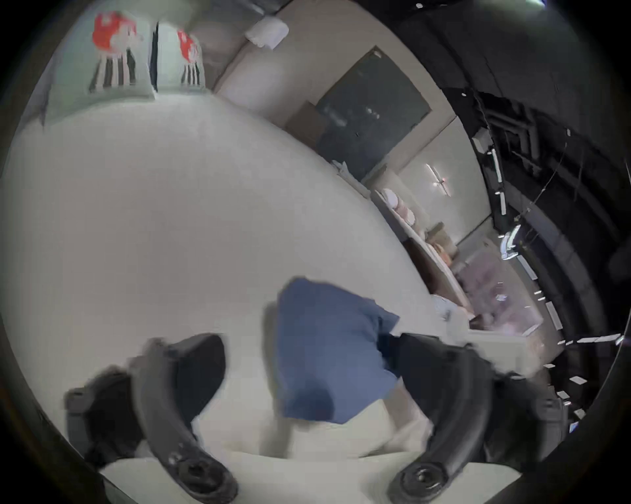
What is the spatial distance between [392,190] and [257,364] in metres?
3.38

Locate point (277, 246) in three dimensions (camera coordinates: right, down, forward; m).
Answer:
(-0.057, -0.008, 0.278)

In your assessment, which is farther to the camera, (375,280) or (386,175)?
(386,175)

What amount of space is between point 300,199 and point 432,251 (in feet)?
14.58

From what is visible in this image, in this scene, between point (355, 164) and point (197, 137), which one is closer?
point (197, 137)

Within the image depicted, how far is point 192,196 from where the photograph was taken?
21.9cm

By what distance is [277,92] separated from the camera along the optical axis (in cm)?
187.8

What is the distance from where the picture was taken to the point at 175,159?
0.23 m

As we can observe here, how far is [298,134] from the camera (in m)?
1.64

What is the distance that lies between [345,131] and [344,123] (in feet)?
0.44

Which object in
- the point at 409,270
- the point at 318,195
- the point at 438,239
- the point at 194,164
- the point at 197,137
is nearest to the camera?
the point at 194,164

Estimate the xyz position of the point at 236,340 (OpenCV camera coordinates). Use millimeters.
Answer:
(-71, 80, 147)

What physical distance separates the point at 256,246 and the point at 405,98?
335.3 cm

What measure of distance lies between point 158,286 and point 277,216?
0.789 ft

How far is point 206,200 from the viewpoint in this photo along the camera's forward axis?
232mm

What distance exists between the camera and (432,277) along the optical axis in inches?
63.29

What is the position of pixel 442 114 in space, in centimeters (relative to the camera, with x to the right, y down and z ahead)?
(222.8, -242.8, 218.0)

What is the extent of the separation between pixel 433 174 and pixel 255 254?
4007 mm

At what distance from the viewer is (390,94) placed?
202.4 centimetres

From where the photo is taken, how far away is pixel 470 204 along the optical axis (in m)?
3.64

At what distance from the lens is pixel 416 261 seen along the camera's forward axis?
5.988 feet

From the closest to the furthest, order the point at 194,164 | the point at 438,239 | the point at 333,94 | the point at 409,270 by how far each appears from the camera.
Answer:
the point at 194,164 → the point at 409,270 → the point at 333,94 → the point at 438,239

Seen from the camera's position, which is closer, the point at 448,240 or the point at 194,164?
the point at 194,164
